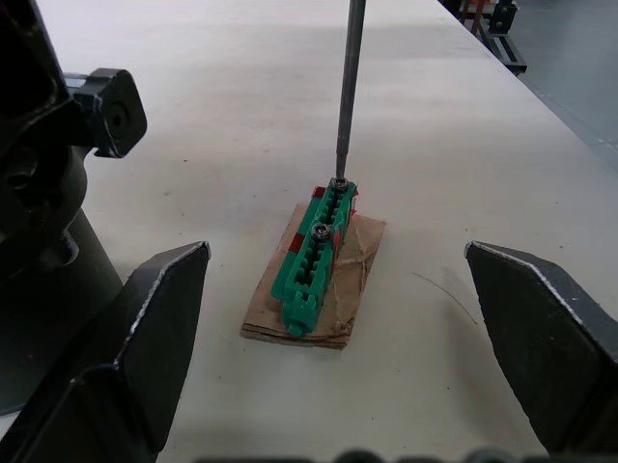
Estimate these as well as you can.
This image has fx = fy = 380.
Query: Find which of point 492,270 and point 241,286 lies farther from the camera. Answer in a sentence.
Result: In this photo, of point 492,270 and point 241,286, the more distant one is point 241,286.
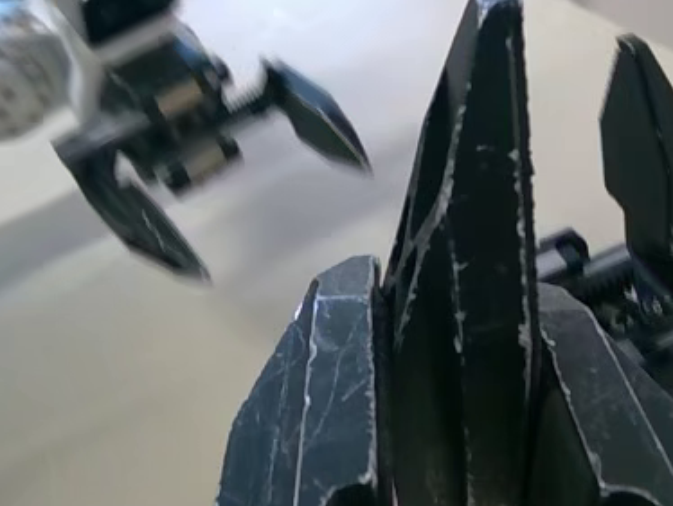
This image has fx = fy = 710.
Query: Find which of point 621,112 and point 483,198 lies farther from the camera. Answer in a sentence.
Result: In this photo, of point 621,112 and point 483,198, the more distant one is point 621,112.
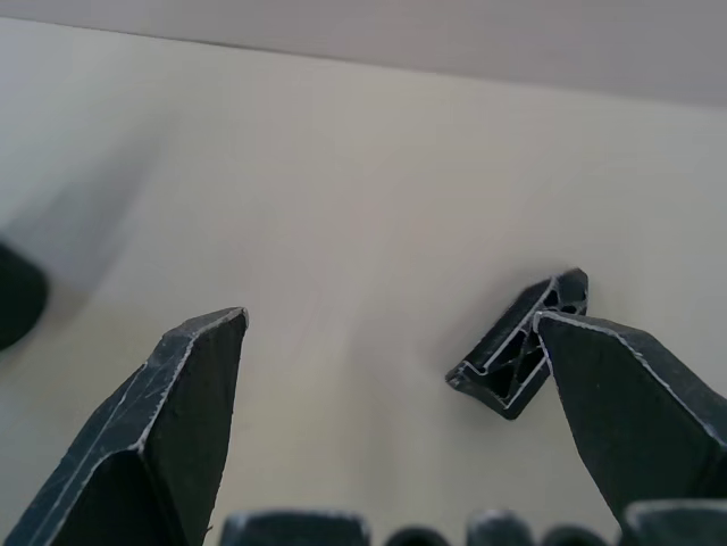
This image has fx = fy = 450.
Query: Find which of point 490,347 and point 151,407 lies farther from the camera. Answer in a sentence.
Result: In this photo, of point 490,347 and point 151,407, the more distant one is point 490,347.
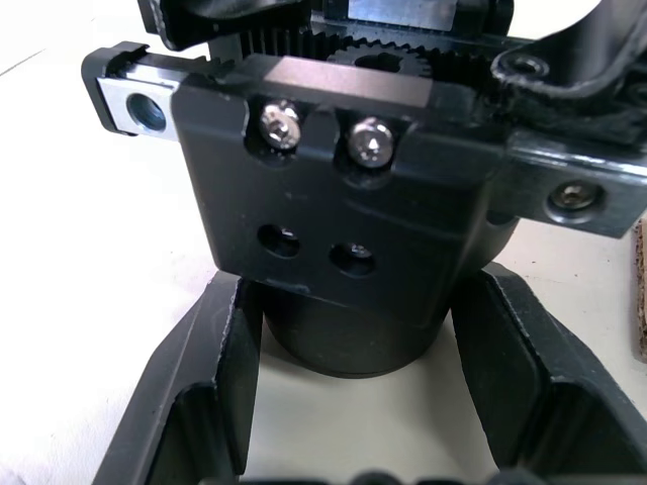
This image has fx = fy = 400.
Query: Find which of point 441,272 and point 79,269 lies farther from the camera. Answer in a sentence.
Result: In this photo, of point 441,272 and point 79,269, the more distant one is point 79,269.
